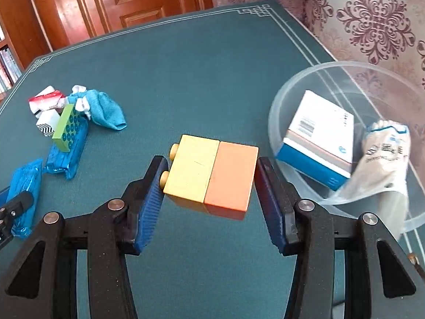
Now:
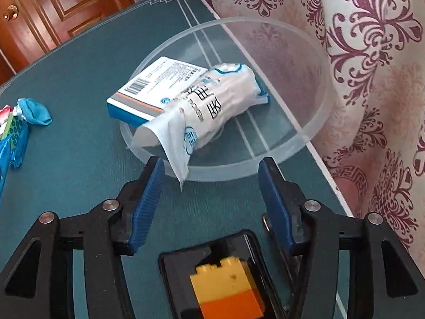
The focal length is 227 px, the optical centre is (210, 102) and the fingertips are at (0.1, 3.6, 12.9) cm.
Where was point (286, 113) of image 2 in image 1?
[413, 172]
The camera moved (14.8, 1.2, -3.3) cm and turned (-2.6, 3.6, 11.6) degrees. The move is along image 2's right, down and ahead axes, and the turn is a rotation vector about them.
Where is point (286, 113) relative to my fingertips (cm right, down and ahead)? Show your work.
Match in image 1: (413, 172)
Lens distortion: too large to triangulate
Depth ≈ 21.5 cm
Right of the camera ≈ 7.5 cm
Down from the camera ≈ 1.1 cm
Offset = (right, down, depth) - fingertips = (7.5, 1.1, 21.5) - (0.1, 3.6, 12.9) = (7.4, -2.5, 8.6) cm
Would the fingertips close on that exact spot? no
